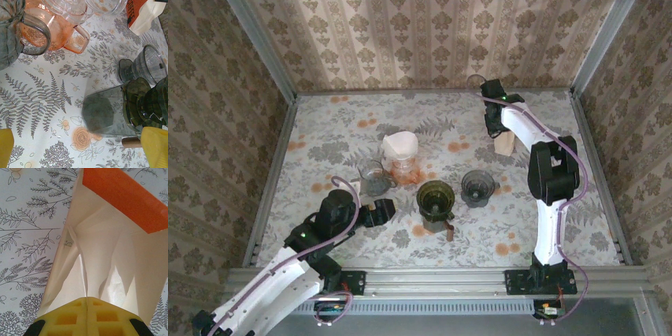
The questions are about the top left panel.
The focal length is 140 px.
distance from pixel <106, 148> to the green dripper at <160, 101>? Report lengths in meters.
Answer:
About 0.159 meters apart.
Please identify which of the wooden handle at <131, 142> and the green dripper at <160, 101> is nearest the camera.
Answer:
I'd say the green dripper.
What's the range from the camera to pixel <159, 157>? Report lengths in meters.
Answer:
About 0.077 meters.
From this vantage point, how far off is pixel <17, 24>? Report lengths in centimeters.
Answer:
14.1 centimeters or so.
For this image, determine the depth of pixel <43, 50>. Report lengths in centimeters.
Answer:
Close to 18.5 centimeters.
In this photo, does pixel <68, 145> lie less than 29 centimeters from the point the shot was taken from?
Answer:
Yes.
